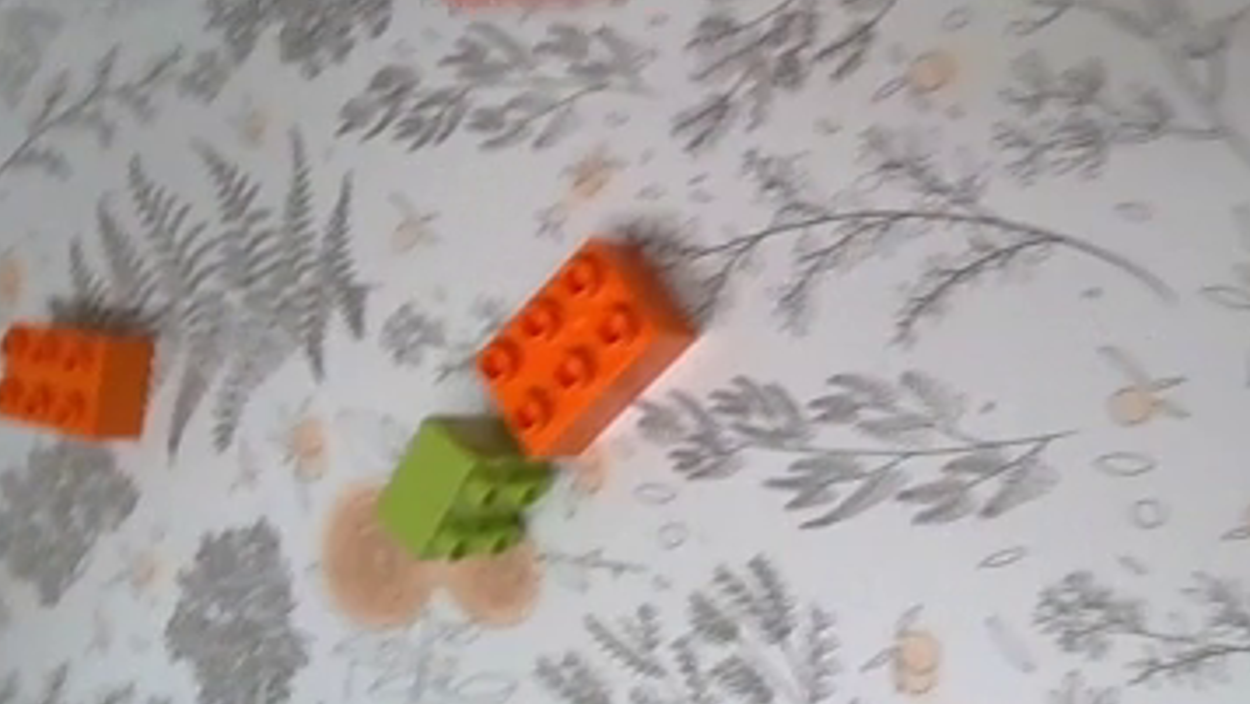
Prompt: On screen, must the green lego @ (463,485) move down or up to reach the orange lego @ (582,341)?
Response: up

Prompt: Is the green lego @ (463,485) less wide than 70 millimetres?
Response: Yes

